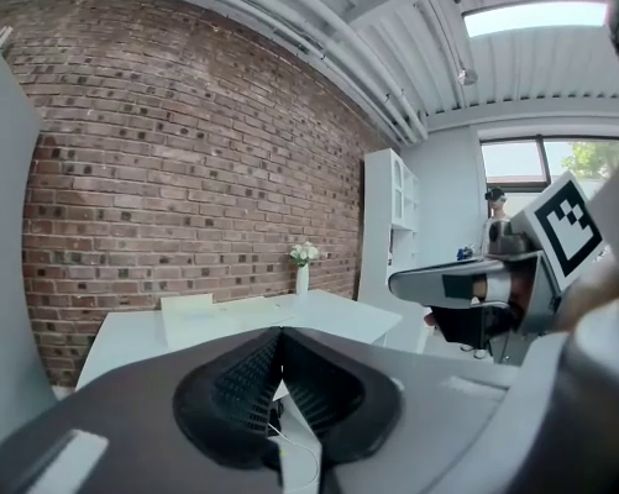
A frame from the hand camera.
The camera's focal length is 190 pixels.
Behind the surface at (321, 389), at a greater camera distance, sits the surface at (237, 83), by 71.4 centimetres.
Behind the surface at (140, 242), at a greater camera distance, sits the surface at (181, 192), by 10.2 centimetres.
Measured from the camera, the surface at (221, 189) is 81.7 centimetres away.
The z-distance from the camera to the surface at (129, 127) is 47.1 centimetres.
The surface at (218, 247) sits 83.0 centimetres from the camera.
The 3D distance between the surface at (221, 189) and the surface at (181, 192) comes to 19.7 centimetres.
The vector from the surface at (129, 127) to the surface at (218, 247) has a length of 68.4 centimetres.
